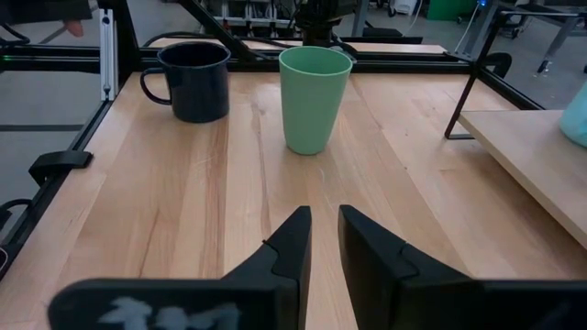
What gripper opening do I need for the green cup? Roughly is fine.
7 centimetres
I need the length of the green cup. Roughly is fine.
13 centimetres
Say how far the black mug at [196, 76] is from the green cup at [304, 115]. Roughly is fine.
16 centimetres
